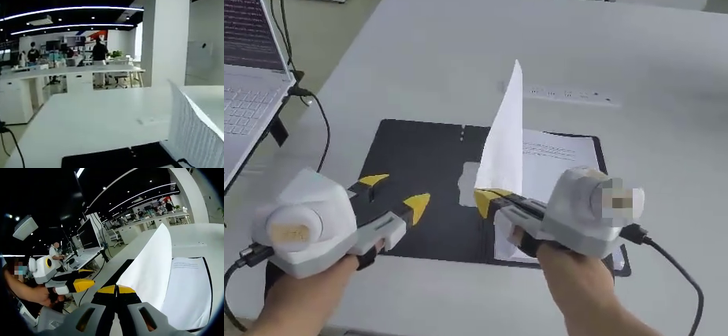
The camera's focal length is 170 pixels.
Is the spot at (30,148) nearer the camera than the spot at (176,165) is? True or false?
False.
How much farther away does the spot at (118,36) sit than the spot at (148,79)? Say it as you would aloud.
Three hundred twenty-three centimetres.
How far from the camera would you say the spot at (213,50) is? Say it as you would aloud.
Two hundred ninety-five centimetres.
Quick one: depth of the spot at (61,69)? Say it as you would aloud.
Two hundred ninety-eight centimetres.
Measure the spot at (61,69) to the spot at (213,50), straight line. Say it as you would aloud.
Three hundred seven centimetres.
